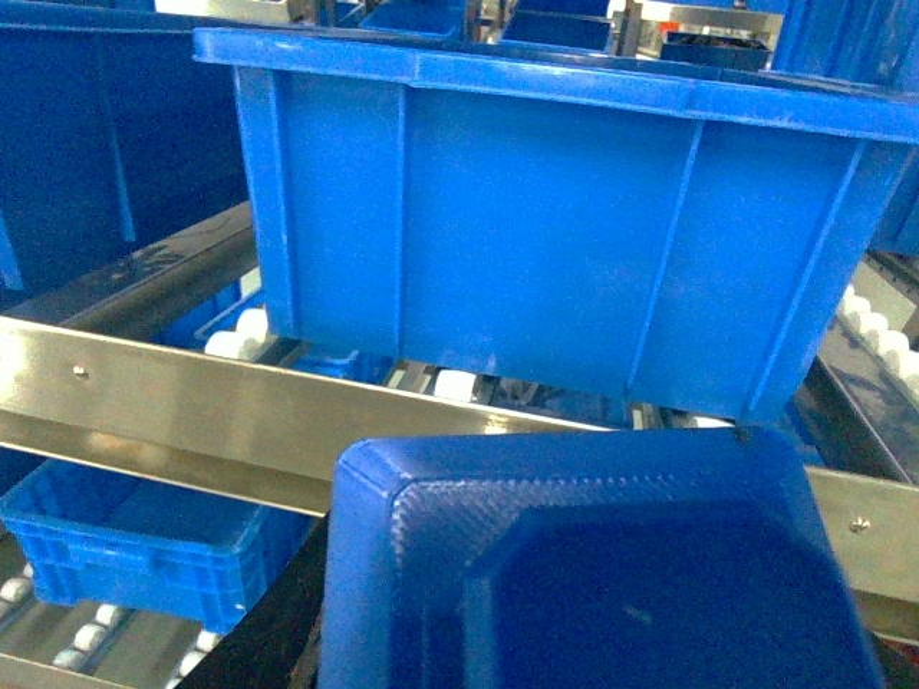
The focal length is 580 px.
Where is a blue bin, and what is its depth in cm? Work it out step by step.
Location: (569, 226)
Opposite edges: (250, 180), (858, 261)
Apparent span = √((858 − 250)² + (261 − 180)²) = 613 px
Actual span ≈ 31.0 cm
Distance = focal length × actual span / apparent span = 580 × 31.0 / 613 = 29.3 cm
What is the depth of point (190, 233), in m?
0.421
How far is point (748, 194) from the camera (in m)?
0.266
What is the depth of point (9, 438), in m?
0.346
